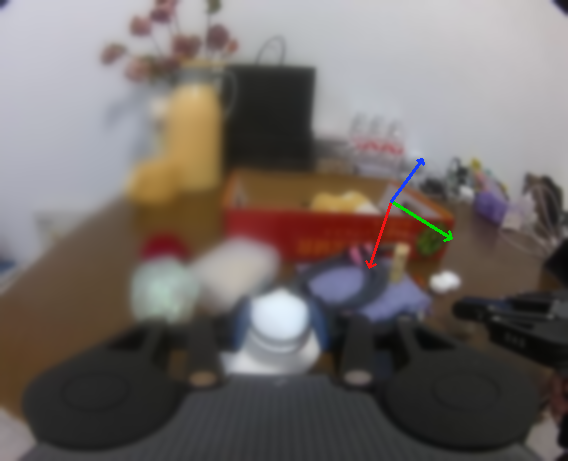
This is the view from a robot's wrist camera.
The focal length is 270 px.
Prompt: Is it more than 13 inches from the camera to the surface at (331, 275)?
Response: No.

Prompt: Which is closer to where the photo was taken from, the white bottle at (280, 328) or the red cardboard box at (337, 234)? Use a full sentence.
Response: For the white bottle at (280, 328) versus the red cardboard box at (337, 234), closer to the camera is the white bottle.

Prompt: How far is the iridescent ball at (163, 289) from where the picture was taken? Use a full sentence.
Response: The distance between the lens and the iridescent ball at (163, 289) is 7.3 inches.

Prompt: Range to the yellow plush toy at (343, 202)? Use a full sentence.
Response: Looking through the camera, the yellow plush toy at (343, 202) is about 16.2 inches away.

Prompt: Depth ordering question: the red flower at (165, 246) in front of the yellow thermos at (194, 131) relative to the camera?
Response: Yes.

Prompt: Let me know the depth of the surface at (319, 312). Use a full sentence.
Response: The z-distance from the camera to the surface at (319, 312) is 4.7 inches.

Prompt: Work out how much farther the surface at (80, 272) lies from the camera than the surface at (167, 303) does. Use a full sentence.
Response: Compared with the surface at (167, 303), the surface at (80, 272) is farther from the lens by 3.5 inches.

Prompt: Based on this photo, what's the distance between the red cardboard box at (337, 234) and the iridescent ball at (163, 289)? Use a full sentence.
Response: A straight line from the red cardboard box at (337, 234) to the iridescent ball at (163, 289) would be 8.2 inches long.

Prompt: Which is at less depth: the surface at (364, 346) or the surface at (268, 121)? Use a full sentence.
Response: Of the surface at (268, 121) and the surface at (364, 346), the one nearer the lens is the surface at (364, 346).

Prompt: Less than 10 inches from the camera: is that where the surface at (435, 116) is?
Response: No.

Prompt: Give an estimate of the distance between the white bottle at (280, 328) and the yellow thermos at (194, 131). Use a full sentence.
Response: Measured in 3D, the distance from the white bottle at (280, 328) to the yellow thermos at (194, 131) is 20.5 inches.

